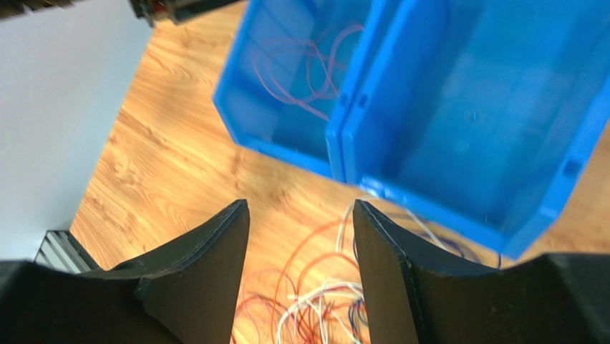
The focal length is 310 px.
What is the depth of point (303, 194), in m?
0.385
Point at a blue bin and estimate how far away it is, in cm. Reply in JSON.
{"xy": [477, 115], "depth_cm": 30.5}
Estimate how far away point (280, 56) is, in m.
0.379
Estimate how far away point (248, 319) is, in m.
0.393
